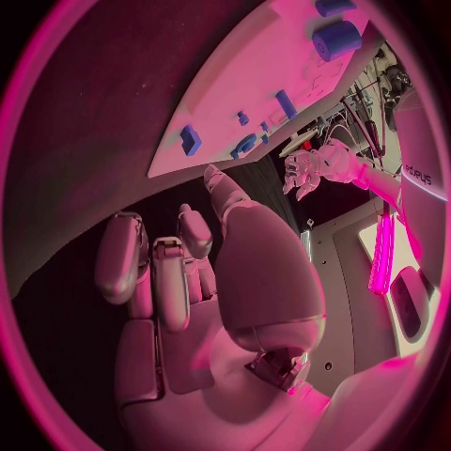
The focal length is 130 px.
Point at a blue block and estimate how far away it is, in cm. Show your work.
Location: (192, 141)
Opposite edges: (184, 127), (195, 152)
Apparent size = sqrt((195 - 184)^2 + (152 - 127)^2) = 27 px
Actual size ≈ 2.9 cm
Distance = focal length * actual size / apparent size = 130 * 2.9 / 27 = 14.0 cm
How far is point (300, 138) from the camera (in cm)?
128.0
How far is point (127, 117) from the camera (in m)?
0.07
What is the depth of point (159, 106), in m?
0.09
